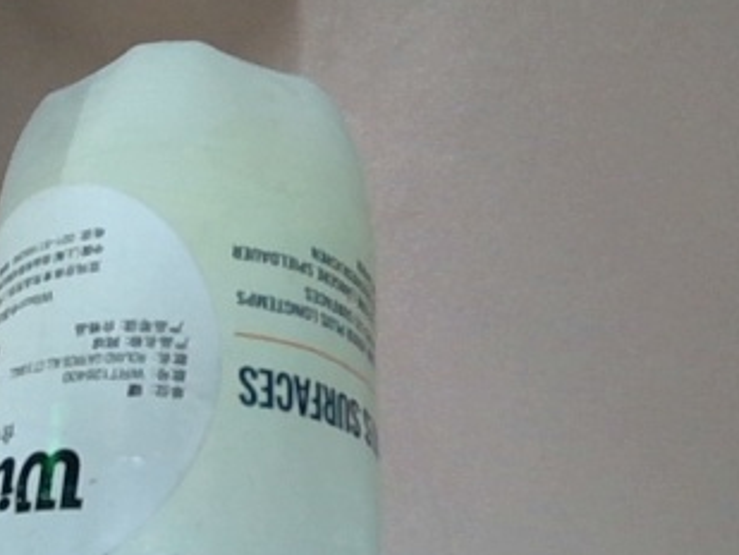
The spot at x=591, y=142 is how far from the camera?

261 mm

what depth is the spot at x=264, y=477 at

121 mm

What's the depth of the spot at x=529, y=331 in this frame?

293 mm

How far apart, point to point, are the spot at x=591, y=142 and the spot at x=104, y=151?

157 mm

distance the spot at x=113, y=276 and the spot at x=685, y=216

195 mm

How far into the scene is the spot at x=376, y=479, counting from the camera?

143 mm

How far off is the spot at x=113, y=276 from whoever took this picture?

129 mm

